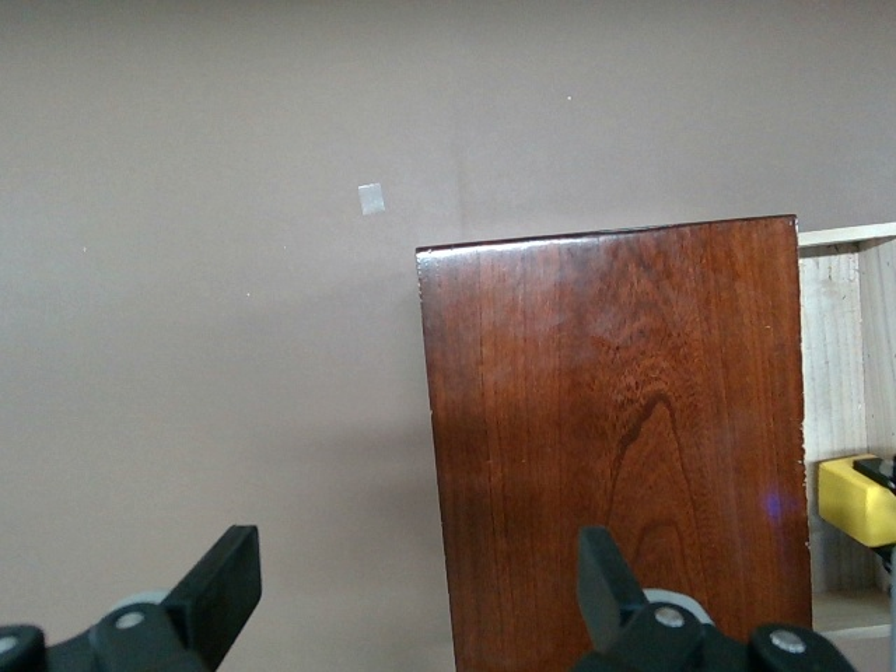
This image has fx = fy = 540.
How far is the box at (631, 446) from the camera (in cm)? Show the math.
Actual span ≈ 25.2 cm
Edges: (437, 464), (801, 432)
Span in pixels = √((801 − 437)² + (464 − 432)²) = 365 px
Depth = focal length × actual span ÷ span in pixels = 540 × 25.2 ÷ 365 = 37.3 cm
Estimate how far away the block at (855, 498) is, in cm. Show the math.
Actual span ≈ 6.6 cm
Edges: (853, 457), (858, 542)
Span in pixels = √((858 − 853)² + (542 − 457)²) = 85 px
Depth = focal length × actual span ÷ span in pixels = 540 × 6.6 ÷ 85 = 41.9 cm
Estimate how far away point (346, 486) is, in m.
0.589
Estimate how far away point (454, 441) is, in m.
0.374
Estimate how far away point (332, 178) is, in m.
0.565
